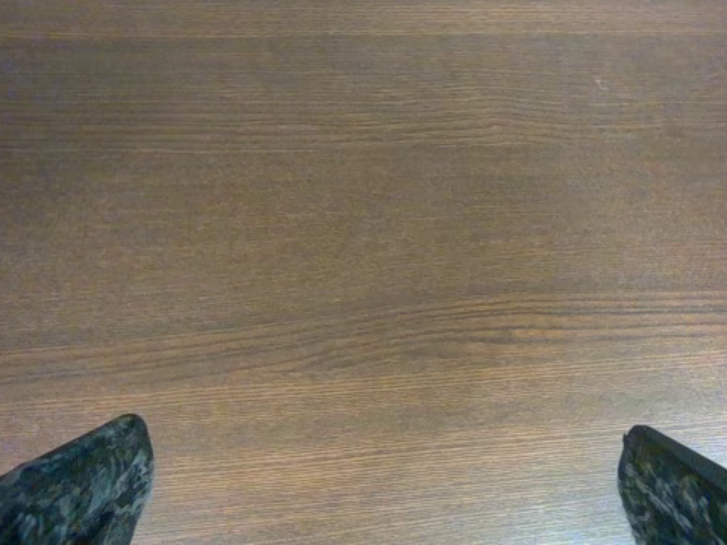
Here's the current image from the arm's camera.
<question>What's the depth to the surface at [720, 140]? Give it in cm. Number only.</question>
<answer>41.0</answer>
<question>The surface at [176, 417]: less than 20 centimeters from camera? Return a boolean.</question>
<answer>False</answer>
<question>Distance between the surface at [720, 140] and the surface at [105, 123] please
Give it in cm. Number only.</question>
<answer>51.5</answer>
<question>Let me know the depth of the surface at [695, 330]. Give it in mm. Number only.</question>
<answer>371</answer>
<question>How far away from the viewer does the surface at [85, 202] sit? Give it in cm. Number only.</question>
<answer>37.9</answer>
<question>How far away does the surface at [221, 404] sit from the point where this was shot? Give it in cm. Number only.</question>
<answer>34.9</answer>
